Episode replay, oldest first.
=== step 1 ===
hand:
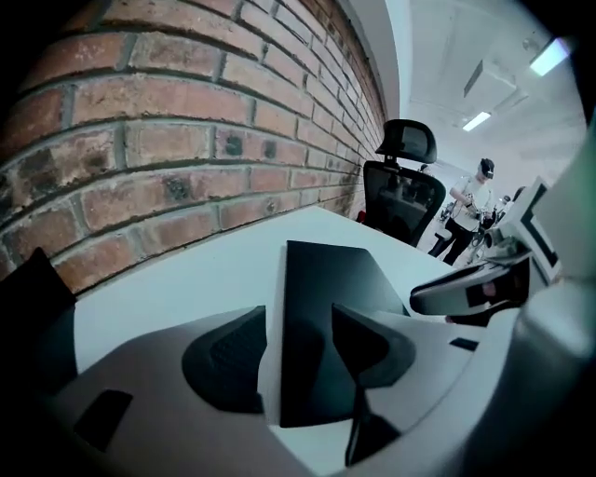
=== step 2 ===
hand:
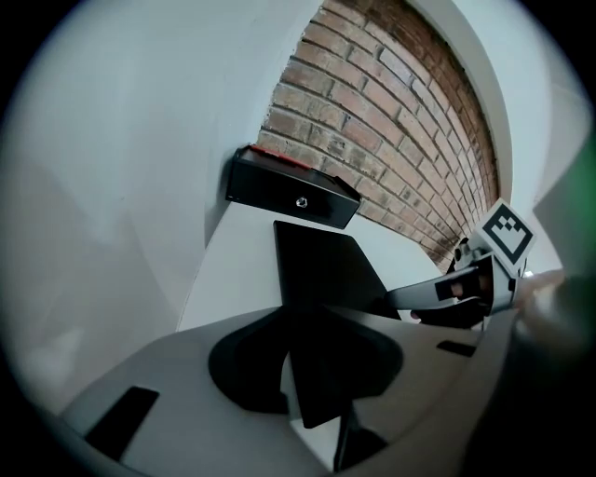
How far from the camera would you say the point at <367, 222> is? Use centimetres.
43.4
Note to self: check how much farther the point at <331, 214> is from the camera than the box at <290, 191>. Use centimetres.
4.6
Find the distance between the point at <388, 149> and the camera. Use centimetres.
32.4
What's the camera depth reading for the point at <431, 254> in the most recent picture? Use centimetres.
73.0
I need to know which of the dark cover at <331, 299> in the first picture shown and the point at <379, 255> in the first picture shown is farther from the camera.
point at <379, 255> in the first picture shown
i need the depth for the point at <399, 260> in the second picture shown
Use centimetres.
32.6
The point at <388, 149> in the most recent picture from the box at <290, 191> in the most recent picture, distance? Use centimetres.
33.4
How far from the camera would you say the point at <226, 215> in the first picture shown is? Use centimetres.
22.6
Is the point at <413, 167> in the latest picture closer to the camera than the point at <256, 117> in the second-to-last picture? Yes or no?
No
